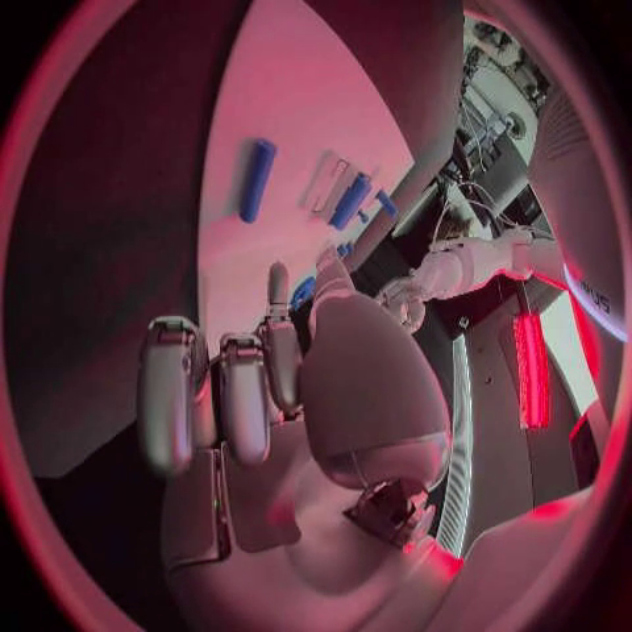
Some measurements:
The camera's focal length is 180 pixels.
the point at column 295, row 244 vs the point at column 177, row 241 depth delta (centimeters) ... 12.9
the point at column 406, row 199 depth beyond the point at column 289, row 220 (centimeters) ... 27.9
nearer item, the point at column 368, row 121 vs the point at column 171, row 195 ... point at column 171, row 195
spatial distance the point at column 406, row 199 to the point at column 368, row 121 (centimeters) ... 42.7
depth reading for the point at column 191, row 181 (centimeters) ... 8.3
